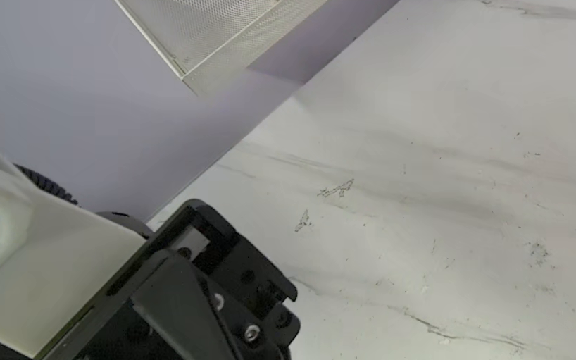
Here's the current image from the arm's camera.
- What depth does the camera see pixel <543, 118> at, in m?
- Somewhere near 0.497 m.
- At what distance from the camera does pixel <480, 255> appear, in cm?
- About 45.5 cm from the camera.
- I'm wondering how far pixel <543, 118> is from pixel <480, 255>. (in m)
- I get 0.175 m.
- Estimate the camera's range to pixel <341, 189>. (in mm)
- It's 586 mm away.
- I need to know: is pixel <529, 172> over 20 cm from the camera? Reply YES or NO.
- YES
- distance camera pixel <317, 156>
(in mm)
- Looks like 631 mm.
